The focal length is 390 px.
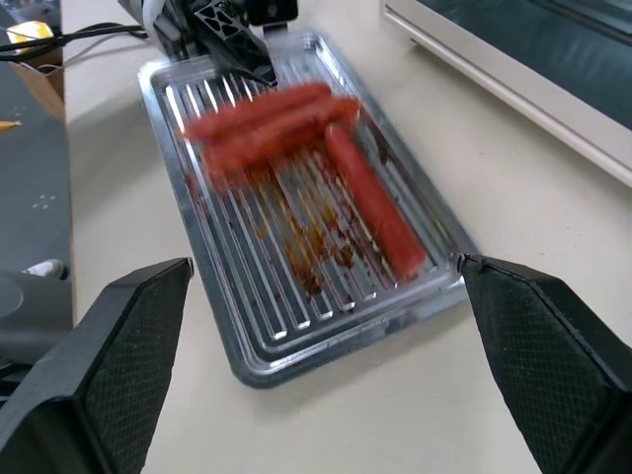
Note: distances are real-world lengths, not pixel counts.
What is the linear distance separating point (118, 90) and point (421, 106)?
0.26 m

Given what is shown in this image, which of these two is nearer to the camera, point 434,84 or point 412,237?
point 412,237

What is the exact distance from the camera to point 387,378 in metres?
0.18

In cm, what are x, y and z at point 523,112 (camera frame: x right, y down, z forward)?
(13.1, -7.7, 23.7)

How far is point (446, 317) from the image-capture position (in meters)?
0.19

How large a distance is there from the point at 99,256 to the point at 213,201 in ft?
0.26

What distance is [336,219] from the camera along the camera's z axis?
0.736 ft

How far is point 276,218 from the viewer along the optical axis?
0.746 feet

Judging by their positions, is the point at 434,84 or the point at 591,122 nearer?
the point at 591,122

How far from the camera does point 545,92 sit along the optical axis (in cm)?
22.0

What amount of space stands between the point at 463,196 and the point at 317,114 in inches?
4.02

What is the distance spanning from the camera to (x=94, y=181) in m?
0.28

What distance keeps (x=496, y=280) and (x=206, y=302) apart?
0.547ft

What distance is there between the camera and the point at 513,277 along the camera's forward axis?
0.08 m

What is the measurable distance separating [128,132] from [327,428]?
262 mm

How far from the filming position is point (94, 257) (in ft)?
0.78

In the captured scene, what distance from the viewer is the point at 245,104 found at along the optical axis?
23.1 centimetres

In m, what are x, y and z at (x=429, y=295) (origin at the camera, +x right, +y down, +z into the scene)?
(0.060, 0.030, 0.196)

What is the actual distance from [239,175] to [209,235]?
0.140ft

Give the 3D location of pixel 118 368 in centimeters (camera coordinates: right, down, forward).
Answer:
(-3.1, 2.1, 6.2)

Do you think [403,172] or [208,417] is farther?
[403,172]
